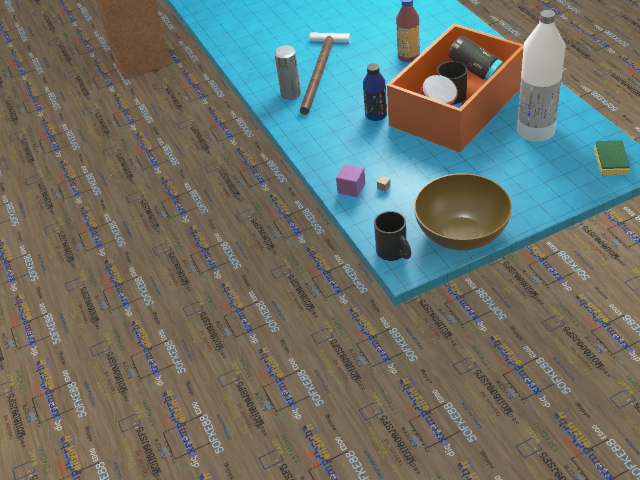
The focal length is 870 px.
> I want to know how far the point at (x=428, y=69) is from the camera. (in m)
2.16 m
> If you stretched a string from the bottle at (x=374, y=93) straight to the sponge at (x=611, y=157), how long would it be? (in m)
0.56 m
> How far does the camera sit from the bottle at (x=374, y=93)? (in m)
2.08 m
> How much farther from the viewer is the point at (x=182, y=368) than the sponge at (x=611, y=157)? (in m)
0.87 m
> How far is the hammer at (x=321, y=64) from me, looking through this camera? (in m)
2.29 m
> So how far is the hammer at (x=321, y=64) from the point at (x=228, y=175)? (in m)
1.23 m
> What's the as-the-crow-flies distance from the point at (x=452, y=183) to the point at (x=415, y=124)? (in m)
0.25 m
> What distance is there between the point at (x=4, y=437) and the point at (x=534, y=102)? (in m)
1.86 m
